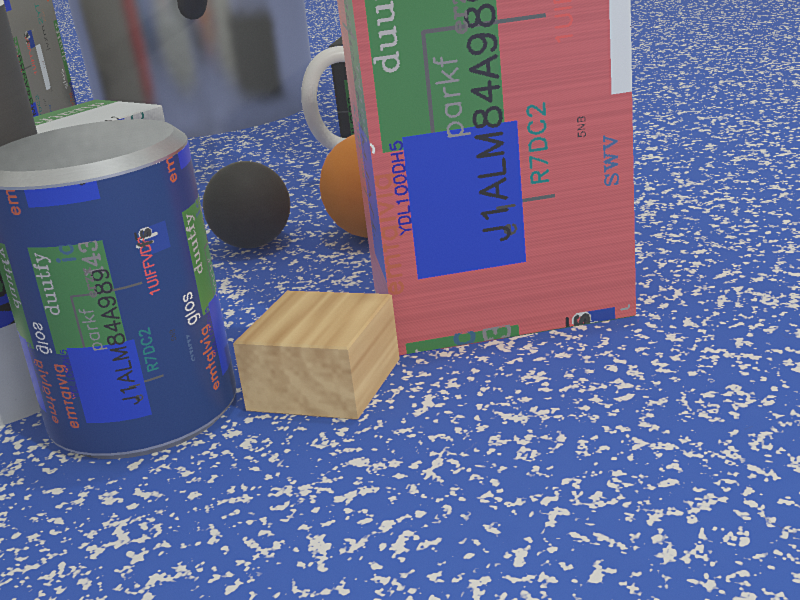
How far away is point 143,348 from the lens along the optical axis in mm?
352

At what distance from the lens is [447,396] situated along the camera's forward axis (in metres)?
0.386

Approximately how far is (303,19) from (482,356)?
543mm

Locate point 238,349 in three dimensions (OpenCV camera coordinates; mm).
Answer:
(-61, 19, 380)

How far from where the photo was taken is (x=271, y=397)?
38.5cm

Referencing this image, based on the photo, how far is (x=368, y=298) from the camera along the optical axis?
0.403 m

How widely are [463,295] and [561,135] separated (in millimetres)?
75

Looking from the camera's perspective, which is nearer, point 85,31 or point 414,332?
point 414,332

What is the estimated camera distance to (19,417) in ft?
1.334

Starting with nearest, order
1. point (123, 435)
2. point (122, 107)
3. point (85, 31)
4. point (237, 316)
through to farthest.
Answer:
point (123, 435) → point (237, 316) → point (122, 107) → point (85, 31)

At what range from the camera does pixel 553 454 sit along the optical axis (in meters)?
0.341

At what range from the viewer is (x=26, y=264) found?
339 millimetres

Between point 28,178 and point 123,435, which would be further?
point 123,435

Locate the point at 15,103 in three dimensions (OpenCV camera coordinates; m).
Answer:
(-0.148, -0.075, 0.387)

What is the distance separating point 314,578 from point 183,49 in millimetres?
594

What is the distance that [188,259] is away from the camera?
1.174ft

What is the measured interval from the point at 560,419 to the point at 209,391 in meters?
0.129

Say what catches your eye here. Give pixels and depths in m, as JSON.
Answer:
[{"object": "block", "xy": [318, 354], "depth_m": 0.370}]
